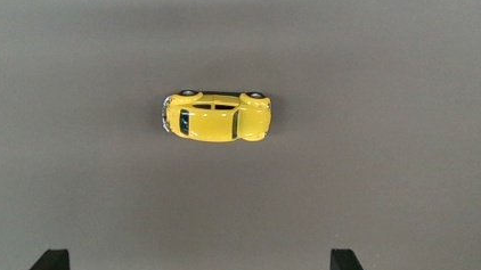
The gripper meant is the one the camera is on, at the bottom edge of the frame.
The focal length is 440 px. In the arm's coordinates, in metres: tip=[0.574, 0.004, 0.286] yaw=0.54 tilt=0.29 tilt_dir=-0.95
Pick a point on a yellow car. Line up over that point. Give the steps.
Yellow car: pixel (196, 115)
Going straight down, the gripper lands at: (210, 46)
Offset right in the picture ≈ -0.015 m
Offset up in the picture ≈ -0.058 m
Picture right, in the arm's axes = (cos(yaw), sin(yaw)) = (cos(0.54), sin(0.54)) = (0.858, 0.514)
Picture up, in the arm's axes = (-sin(yaw), cos(yaw)) = (-0.514, 0.858)
Move = offset right · picture right + offset up · picture up = -0.015 · (0.858, 0.514) + (-0.058) · (-0.514, 0.858) = (0.017, -0.057) m
Target = tip + move = (0.574, 0.004) + (0.017, -0.057) = (0.591, -0.053) m
Distance to move = √(0.017² + (-0.057)²) = 0.059 m
Lined up to begin with (within 0.02 m)? 0.059 ≥ 0.02, so no
